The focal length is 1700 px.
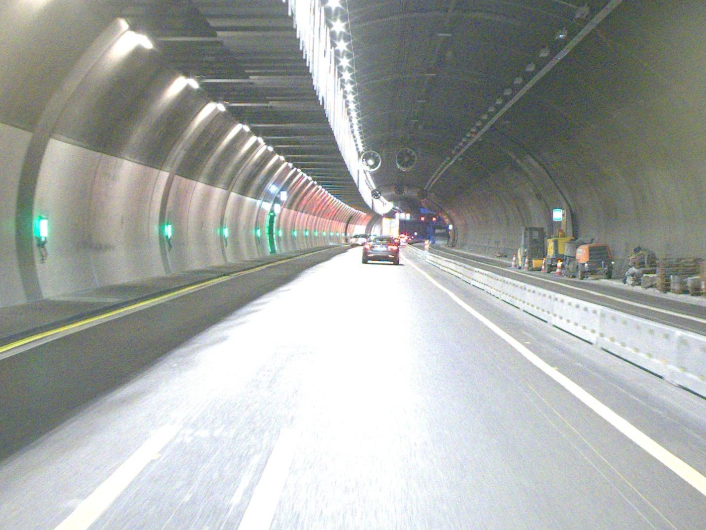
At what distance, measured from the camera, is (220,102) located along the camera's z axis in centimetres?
4769

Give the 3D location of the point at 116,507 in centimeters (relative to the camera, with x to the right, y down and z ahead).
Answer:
(-130, 132, 939)

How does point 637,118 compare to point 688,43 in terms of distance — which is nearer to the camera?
point 688,43

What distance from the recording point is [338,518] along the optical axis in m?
9.09

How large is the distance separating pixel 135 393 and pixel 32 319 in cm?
962

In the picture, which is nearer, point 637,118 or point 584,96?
point 637,118

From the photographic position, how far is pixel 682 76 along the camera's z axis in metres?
46.9

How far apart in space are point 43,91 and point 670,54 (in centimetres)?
2224

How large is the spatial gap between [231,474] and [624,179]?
207 ft

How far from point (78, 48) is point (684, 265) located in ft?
91.8

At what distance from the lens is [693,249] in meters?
58.5

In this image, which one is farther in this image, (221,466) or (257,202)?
(257,202)

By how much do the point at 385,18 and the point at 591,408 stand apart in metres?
37.3

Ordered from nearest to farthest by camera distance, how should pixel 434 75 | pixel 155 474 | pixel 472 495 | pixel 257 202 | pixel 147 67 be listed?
pixel 472 495 → pixel 155 474 → pixel 147 67 → pixel 434 75 → pixel 257 202

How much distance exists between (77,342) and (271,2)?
854 cm

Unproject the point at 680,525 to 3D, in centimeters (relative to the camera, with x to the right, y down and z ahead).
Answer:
(174, 138, 904)

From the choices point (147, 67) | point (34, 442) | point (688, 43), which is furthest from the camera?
point (688, 43)

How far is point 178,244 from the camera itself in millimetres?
51141

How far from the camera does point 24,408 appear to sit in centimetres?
1436

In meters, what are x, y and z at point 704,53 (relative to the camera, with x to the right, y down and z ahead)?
(8.87, -5.30, 42.80)

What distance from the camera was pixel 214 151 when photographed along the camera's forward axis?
54.4m

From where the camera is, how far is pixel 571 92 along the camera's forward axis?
210ft

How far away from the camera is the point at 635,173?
224 ft
